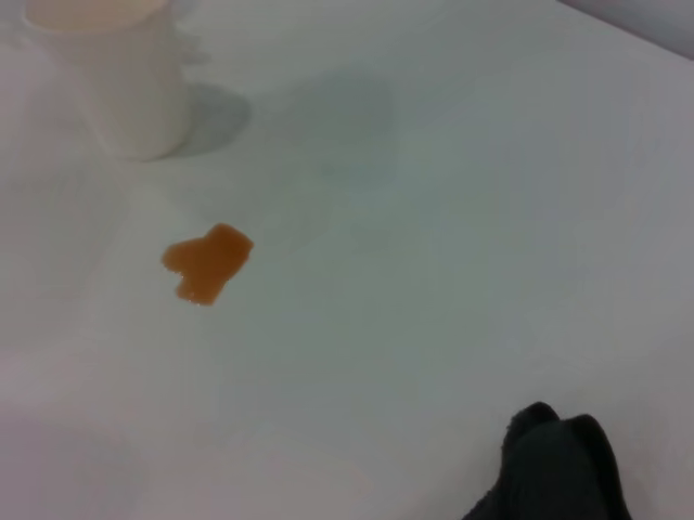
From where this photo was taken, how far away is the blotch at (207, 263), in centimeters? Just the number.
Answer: 31.9
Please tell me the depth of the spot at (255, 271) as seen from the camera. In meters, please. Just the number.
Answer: 0.314
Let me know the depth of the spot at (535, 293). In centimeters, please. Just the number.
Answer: 29.7
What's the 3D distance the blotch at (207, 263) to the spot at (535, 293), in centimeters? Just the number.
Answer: 15.5
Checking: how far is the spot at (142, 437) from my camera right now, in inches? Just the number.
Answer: 10.1
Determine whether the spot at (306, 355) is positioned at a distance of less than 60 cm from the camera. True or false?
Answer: True.
